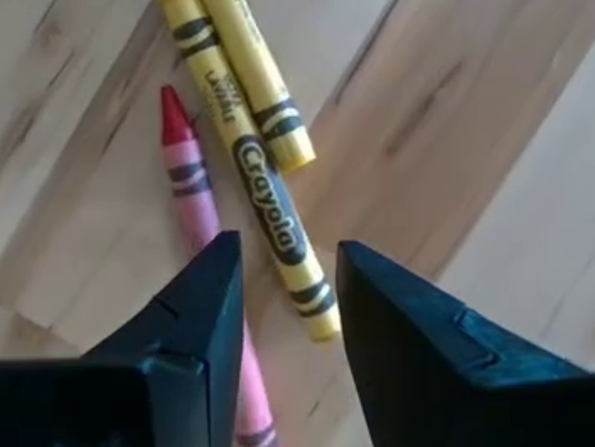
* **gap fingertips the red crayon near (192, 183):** 2.9 centimeters.
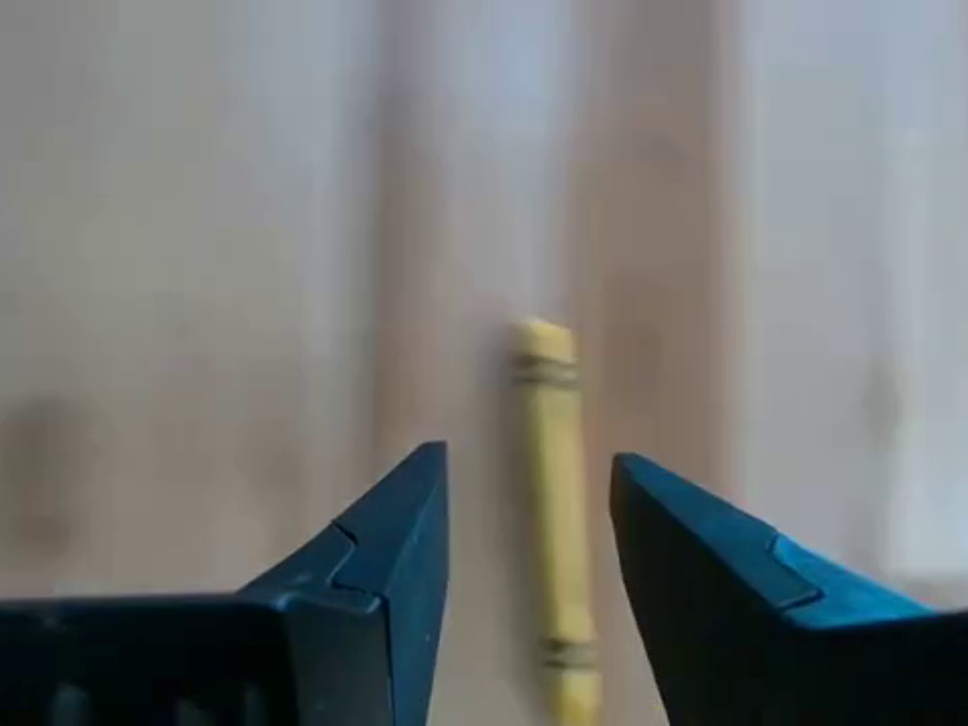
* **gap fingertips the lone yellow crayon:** 4.0 centimeters.
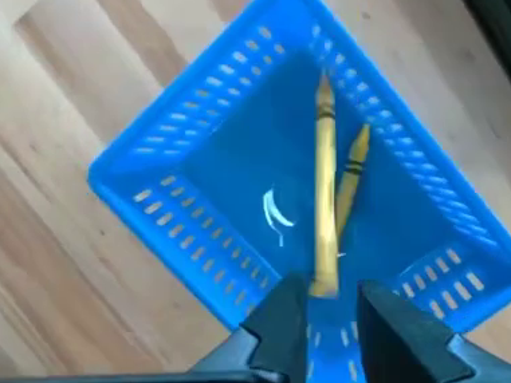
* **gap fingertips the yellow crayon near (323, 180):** 10.1 centimeters.
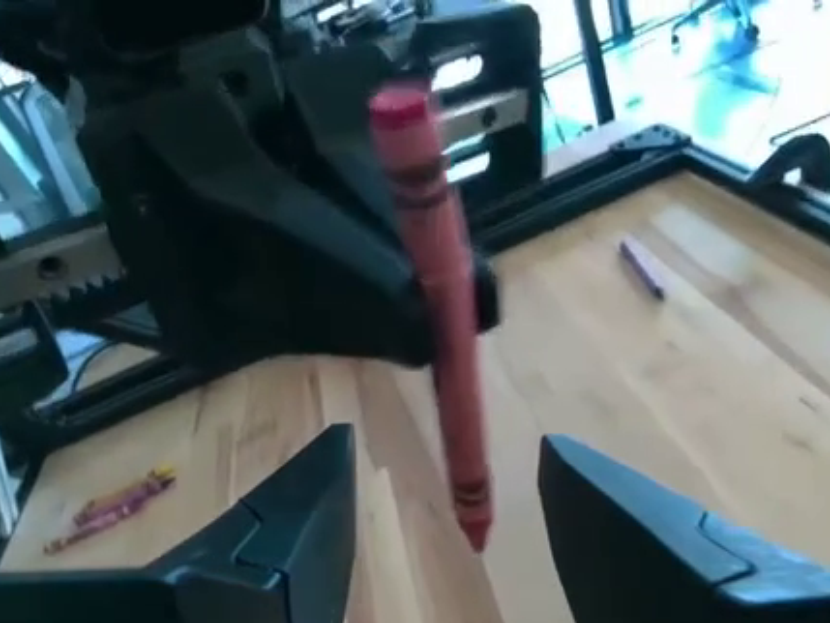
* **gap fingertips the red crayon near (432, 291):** 3.2 centimeters.
